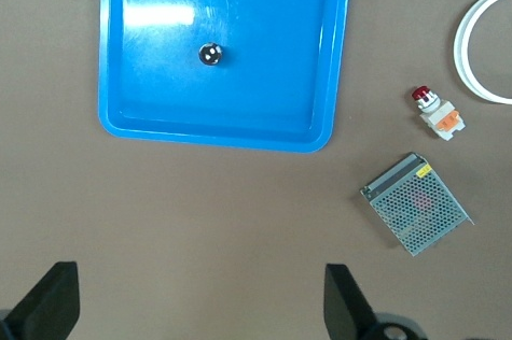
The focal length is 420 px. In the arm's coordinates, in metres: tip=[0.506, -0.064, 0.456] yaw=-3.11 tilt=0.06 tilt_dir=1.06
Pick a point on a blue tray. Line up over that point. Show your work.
Blue tray: at (224, 136)
Spot straight below the gripper: (231, 127)
Offset right in the image: about -0.009 m
Offset up in the image: about -0.011 m
Image right, in the arm's axes = (cos(yaw), sin(yaw)) = (cos(-3.11), sin(-3.11)) = (-1.000, -0.032)
Image up, in the arm's axes = (-sin(yaw), cos(yaw)) = (0.032, -1.000)
Move = offset right * image right + offset up * image up = -0.009 * (-1.000, -0.032) + (-0.011) * (0.032, -1.000) = (0.009, 0.011) m
New position = tip + move = (0.506, -0.064) + (0.009, 0.011) = (0.515, -0.053) m
Distance to move = sqrt(0.009^2 + 0.011^2) = 0.014 m
Lined up before the move (within 0.02 m)? 0.014 < 0.02, so yes
